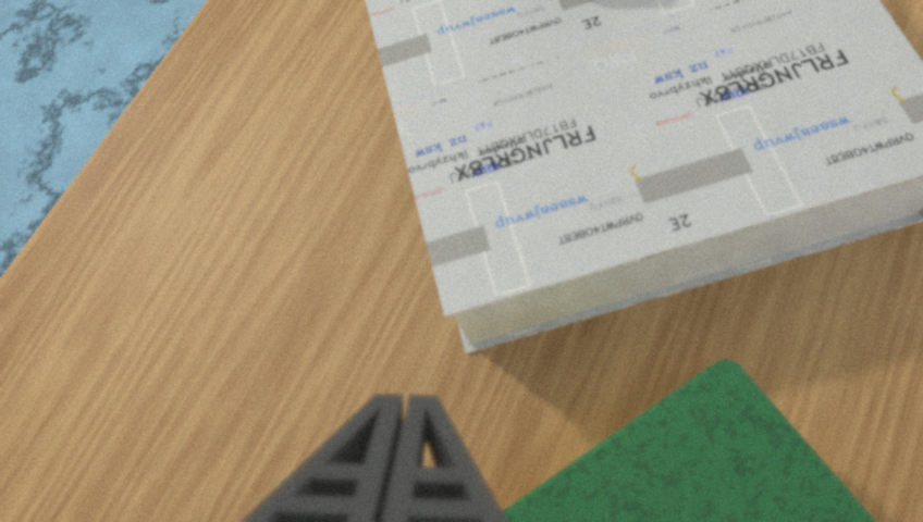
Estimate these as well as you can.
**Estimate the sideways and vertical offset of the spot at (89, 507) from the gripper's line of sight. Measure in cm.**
left by 8.9 cm and down by 6.8 cm

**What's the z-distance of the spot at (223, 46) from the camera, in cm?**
23.7 cm

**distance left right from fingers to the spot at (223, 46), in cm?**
left by 7.8 cm

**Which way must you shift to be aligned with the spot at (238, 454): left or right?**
left

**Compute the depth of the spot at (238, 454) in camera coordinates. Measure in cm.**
17.7 cm

